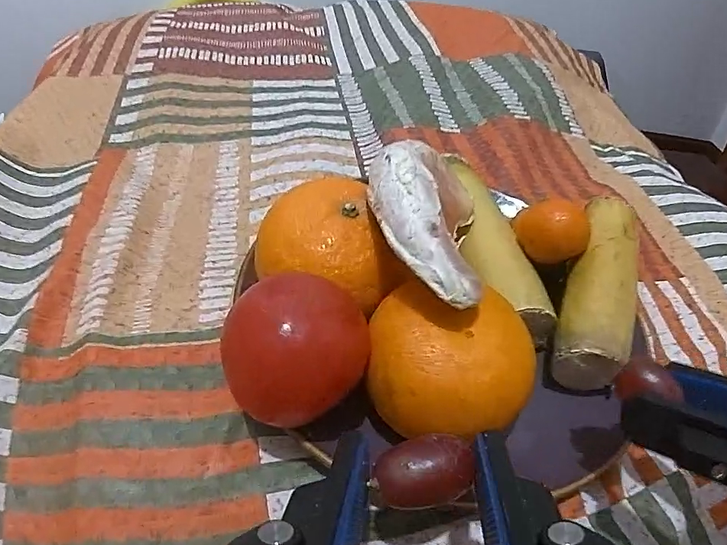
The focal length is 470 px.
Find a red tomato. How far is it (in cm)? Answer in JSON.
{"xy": [294, 345], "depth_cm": 13.4}
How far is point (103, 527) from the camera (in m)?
0.129
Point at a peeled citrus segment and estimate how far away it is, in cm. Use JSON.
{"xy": [422, 206], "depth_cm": 14.6}
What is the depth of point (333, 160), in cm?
30.6
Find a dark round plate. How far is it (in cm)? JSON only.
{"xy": [566, 438], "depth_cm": 18.5}
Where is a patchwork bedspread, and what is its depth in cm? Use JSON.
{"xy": [27, 413], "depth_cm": 14.5}
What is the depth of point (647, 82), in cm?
150.8
